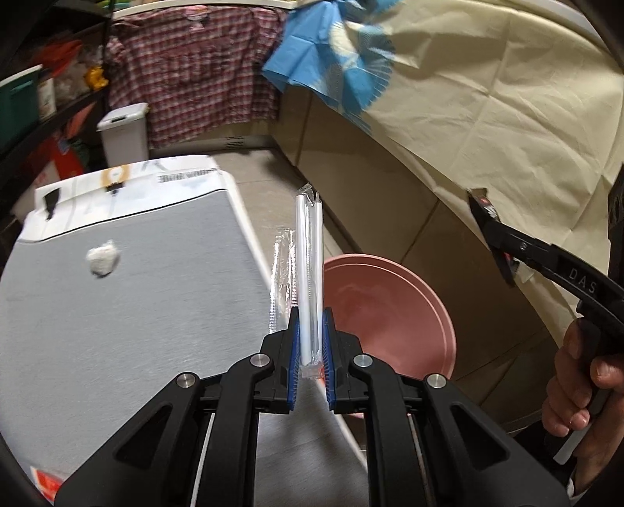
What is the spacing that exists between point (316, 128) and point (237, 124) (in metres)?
0.521

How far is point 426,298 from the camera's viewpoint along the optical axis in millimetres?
357

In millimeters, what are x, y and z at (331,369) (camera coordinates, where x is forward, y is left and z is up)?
(75, -6, -39)

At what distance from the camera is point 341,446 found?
14.7 cm

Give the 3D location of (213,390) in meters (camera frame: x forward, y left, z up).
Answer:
(0.065, 0.032, -0.044)

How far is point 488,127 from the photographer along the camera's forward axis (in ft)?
0.769

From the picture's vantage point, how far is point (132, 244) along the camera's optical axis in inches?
9.91

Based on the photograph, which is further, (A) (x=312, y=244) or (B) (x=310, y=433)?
(B) (x=310, y=433)

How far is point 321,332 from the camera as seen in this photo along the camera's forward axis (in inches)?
4.29

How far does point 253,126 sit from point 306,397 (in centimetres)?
120.3

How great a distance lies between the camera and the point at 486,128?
237 millimetres

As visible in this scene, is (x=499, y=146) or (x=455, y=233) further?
(x=455, y=233)

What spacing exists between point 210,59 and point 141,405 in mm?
1141

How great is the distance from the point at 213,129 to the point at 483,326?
1245mm

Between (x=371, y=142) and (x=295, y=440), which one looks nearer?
(x=295, y=440)

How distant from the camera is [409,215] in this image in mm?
473

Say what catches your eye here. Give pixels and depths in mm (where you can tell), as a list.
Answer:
- white lidded bin (122, 133): 585 mm
- pink basin (414, 307): 376 mm
- crumpled white tissue (103, 261)

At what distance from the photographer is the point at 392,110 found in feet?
1.191
